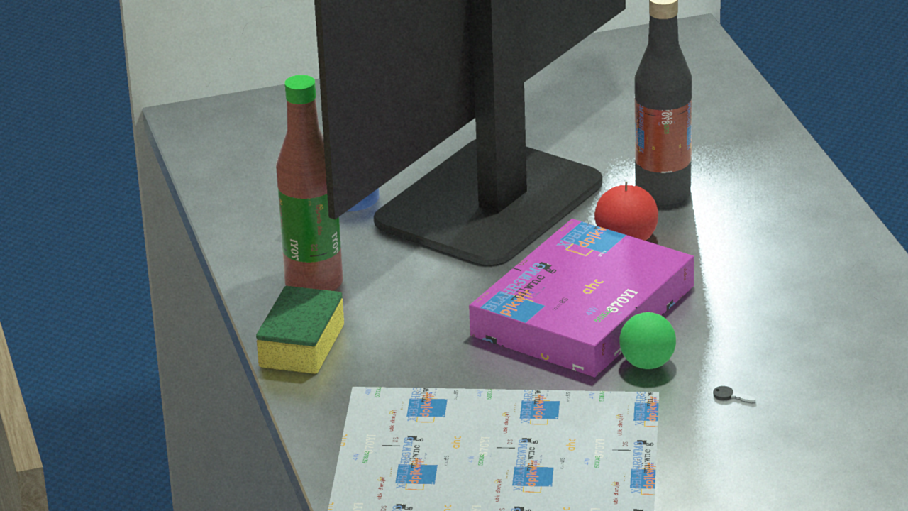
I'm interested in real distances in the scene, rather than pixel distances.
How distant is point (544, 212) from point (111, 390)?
1254 millimetres

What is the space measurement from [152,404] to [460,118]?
4.092 feet

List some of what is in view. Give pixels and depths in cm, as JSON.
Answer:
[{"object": "sponge", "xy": [300, 329], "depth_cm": 286.6}]

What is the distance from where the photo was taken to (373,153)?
9.560ft

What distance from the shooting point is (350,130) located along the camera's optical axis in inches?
112.90

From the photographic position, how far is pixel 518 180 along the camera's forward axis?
311.3 centimetres

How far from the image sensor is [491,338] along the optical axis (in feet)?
9.520

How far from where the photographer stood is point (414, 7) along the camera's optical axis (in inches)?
114.22

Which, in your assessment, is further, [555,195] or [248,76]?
[248,76]

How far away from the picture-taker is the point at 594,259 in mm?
2961

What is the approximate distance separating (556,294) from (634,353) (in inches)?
4.79

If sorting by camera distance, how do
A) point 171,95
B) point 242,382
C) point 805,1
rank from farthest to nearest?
point 805,1 → point 242,382 → point 171,95

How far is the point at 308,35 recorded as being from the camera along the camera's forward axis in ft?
11.021

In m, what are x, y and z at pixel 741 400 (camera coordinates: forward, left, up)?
(2.804, -0.275, -0.139)

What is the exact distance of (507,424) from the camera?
278.4cm

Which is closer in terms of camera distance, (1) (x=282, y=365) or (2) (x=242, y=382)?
(1) (x=282, y=365)

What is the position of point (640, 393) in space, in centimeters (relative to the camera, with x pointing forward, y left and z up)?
(282.0, -17.9, -13.3)

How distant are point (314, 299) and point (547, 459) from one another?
323 mm
